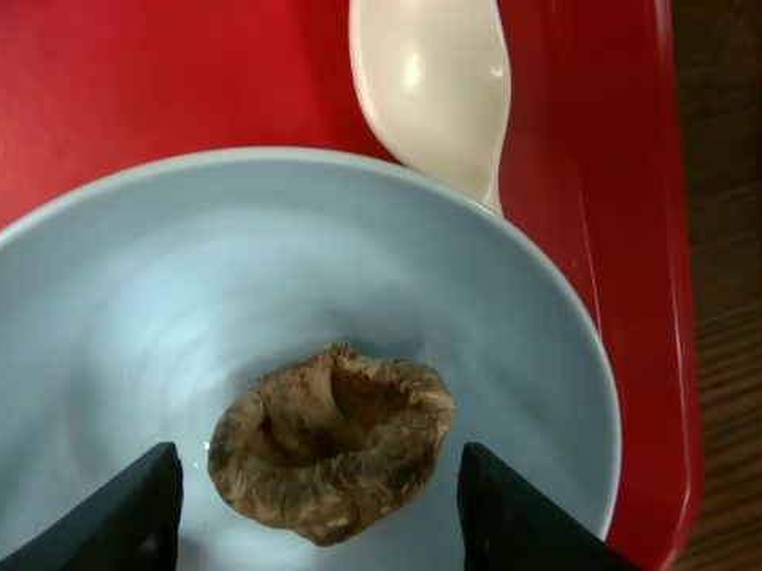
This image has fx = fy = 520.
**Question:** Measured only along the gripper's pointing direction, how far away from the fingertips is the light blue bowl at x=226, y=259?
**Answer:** 1.3 inches

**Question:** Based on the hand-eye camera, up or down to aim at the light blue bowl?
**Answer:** up

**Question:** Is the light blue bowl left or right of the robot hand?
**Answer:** left

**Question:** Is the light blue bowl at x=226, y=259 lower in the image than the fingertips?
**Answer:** no

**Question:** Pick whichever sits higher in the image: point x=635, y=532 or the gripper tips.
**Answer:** the gripper tips

